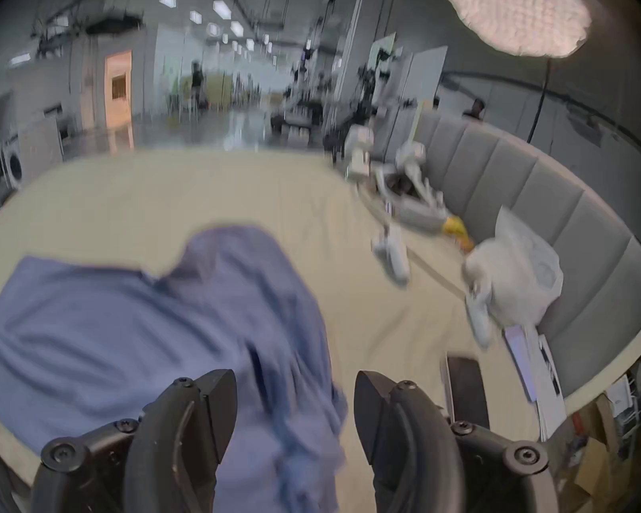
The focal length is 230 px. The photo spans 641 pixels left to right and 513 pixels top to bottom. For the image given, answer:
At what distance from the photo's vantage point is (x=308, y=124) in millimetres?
3400

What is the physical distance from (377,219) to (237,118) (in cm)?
553.0

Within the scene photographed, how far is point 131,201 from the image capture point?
42.6cm

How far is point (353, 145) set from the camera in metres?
0.778

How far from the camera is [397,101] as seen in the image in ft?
6.657

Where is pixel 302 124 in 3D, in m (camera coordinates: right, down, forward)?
(-0.257, -2.174, 3.348)

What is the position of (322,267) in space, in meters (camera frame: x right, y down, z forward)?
(0.004, 0.018, 0.390)

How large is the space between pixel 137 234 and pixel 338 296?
0.400 meters

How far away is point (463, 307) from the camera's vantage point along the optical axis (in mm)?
397

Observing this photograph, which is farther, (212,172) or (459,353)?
(212,172)

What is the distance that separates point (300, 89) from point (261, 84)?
2.855m

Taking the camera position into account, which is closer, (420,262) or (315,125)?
(420,262)

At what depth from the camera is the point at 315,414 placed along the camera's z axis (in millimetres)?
194

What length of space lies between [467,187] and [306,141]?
9.699ft

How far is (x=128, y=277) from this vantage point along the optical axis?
0.256 m

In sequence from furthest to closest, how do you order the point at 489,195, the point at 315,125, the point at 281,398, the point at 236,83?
the point at 236,83 > the point at 315,125 > the point at 489,195 > the point at 281,398

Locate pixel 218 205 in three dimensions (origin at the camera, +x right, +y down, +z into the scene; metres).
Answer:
(-0.230, -0.121, 0.475)

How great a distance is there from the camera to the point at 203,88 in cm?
459.2

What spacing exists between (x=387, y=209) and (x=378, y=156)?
215.3 cm

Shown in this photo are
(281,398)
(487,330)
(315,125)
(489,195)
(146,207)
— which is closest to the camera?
(281,398)

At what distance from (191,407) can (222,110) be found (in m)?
7.123

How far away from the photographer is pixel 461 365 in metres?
0.282

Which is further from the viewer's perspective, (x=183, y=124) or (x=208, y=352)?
(x=183, y=124)
